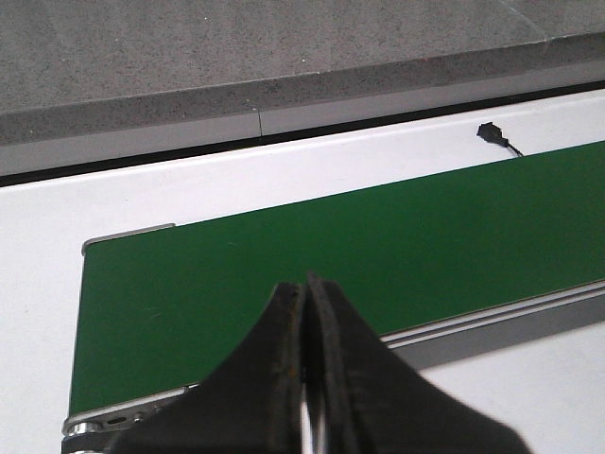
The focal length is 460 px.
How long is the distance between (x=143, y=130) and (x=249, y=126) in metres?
0.127

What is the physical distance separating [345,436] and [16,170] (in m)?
0.613

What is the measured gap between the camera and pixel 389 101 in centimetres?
60.7

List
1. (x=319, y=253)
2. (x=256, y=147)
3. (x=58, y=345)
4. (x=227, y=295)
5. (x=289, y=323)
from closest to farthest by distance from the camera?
(x=289, y=323) < (x=227, y=295) < (x=319, y=253) < (x=58, y=345) < (x=256, y=147)

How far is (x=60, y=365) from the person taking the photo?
0.398 meters

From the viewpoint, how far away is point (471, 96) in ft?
2.077

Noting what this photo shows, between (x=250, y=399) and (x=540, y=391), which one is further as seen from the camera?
(x=540, y=391)

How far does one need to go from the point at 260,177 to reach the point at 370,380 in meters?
0.498

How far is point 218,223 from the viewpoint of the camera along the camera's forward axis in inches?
16.33

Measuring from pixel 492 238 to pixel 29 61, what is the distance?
0.576 m

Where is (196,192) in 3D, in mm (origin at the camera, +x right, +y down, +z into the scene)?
(-126, -16, 544)

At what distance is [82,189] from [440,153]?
1.434ft

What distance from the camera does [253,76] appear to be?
21.27 inches

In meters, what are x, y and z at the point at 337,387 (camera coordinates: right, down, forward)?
(0.005, 0.028, 0.071)

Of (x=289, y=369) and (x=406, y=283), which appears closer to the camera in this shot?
(x=289, y=369)

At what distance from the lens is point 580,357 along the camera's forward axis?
38.7cm

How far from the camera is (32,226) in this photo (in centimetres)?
51.4

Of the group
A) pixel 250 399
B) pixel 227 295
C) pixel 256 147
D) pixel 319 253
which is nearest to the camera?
pixel 250 399

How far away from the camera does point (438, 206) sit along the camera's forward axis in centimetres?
42.0

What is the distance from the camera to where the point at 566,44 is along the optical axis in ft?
1.944

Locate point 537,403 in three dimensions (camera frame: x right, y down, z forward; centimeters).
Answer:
(18.1, 15.3, 36.2)

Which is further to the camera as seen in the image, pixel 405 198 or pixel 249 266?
pixel 405 198

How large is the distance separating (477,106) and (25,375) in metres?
0.606
